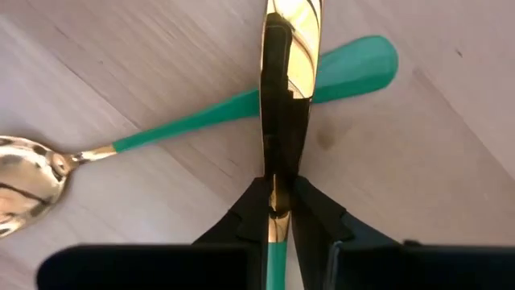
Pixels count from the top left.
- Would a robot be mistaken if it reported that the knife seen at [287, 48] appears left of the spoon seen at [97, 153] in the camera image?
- Yes.
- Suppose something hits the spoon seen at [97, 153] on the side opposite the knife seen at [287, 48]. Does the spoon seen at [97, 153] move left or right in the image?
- Right.
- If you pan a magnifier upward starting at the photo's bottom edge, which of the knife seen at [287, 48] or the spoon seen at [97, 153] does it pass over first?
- The spoon.
